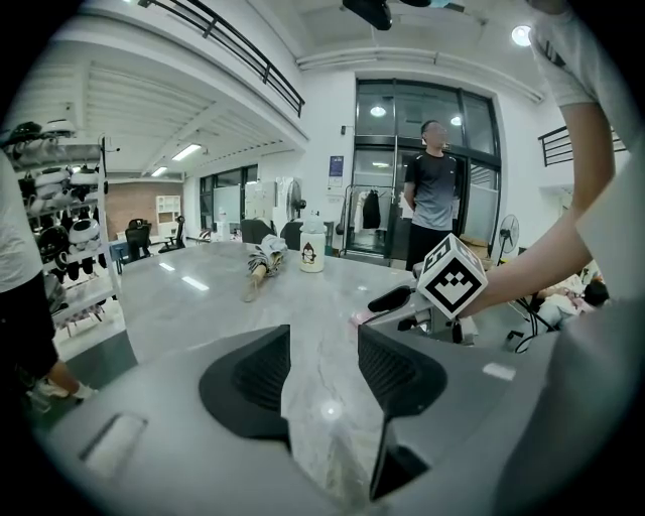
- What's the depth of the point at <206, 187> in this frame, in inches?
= 164.8
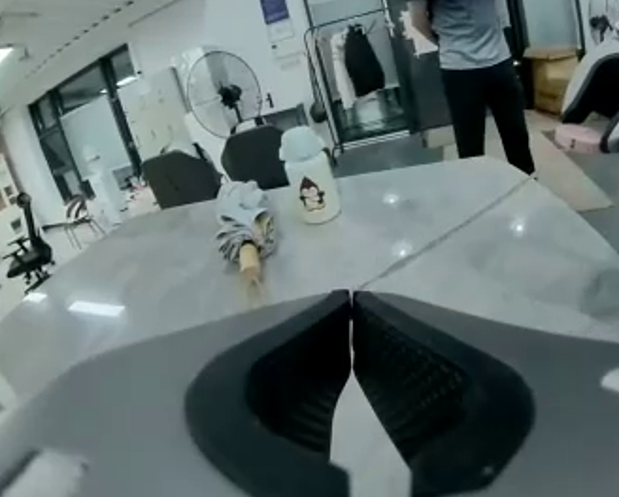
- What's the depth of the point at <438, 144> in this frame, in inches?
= 103.0
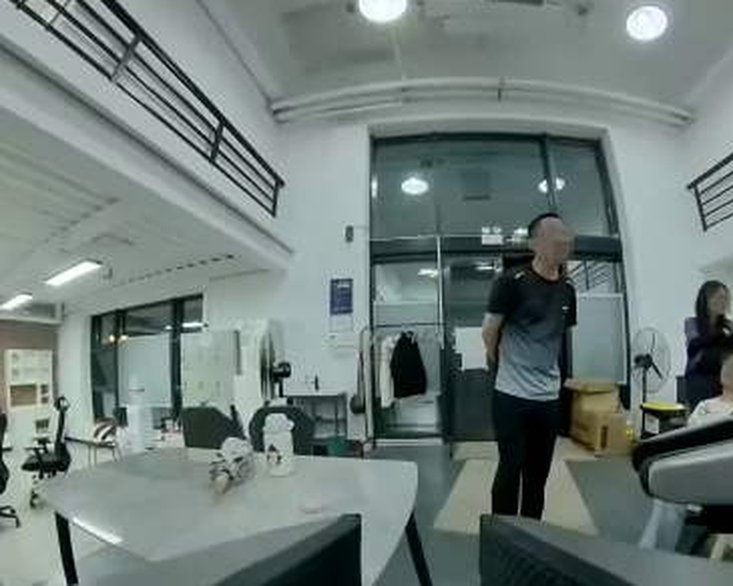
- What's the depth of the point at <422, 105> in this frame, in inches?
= 167.4
